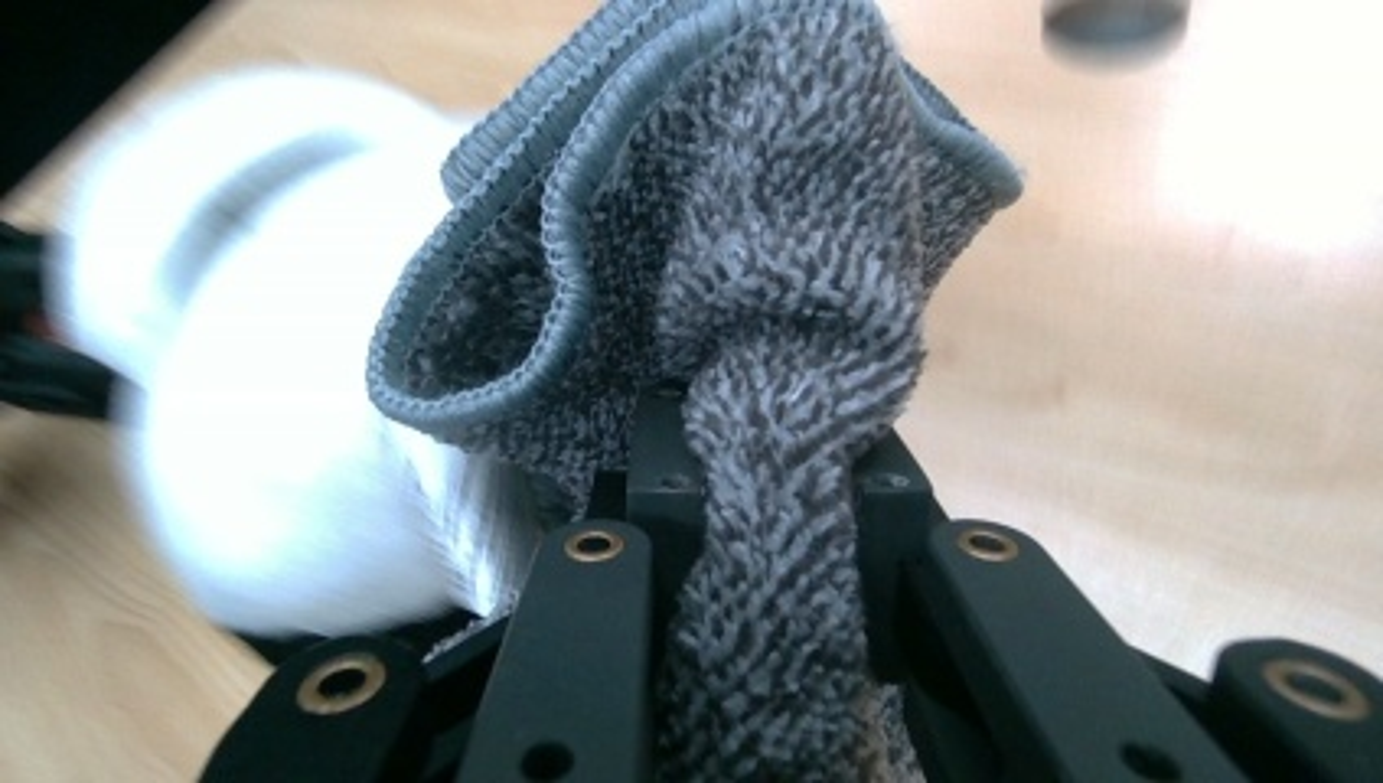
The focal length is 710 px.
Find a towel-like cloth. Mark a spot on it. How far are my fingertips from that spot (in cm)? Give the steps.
Where the fingertips would meet: pixel (746, 432), depth ≈ 11.2 cm
Towel-like cloth: pixel (729, 187), depth ≈ 8.0 cm
Ahead = object depth - fingertip depth = 8.0 - 11.2 = -3.2 cm
Right of the fingertips ≈ -0.4 cm
Down from the fingertips ≈ -2.9 cm
Total distance = sqrt(ahead^2 + right^2 + down^2) = sqrt((-3.2)^2 + (-0.4)^2 + (-2.9)^2) = 4.3 cm
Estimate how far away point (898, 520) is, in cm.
7.5
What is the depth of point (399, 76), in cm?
39.7
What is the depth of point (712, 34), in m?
0.079
